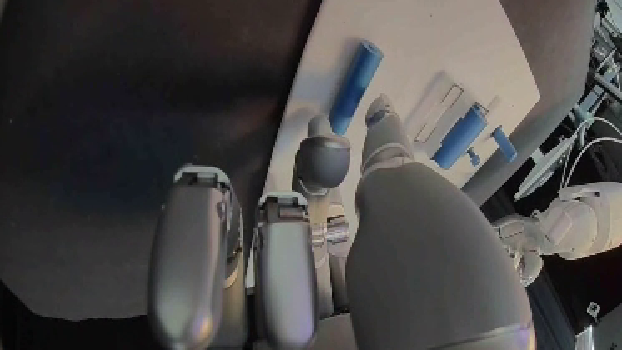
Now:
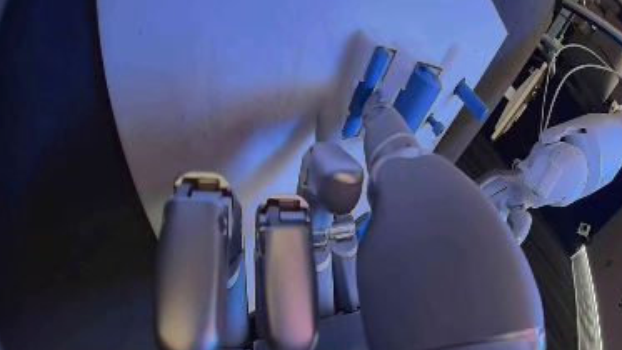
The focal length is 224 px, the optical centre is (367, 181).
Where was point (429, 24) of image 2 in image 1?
[484, 77]
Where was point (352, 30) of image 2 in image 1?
[440, 69]
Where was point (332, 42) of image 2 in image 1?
[428, 73]
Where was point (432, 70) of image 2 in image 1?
[482, 110]
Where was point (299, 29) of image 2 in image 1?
[414, 58]
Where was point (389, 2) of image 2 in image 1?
[464, 57]
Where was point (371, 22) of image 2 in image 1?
[451, 67]
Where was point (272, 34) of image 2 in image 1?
[401, 55]
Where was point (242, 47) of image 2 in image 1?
[384, 56]
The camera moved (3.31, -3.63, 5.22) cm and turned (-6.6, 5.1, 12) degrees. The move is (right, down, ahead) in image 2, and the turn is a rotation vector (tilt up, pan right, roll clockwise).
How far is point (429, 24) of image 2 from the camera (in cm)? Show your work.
In image 1: (484, 77)
Lens distortion: too large to triangulate
Depth: about 14.1 cm
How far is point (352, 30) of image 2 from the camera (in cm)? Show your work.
In image 1: (440, 69)
Lens distortion: too large to triangulate
Depth: about 10.5 cm
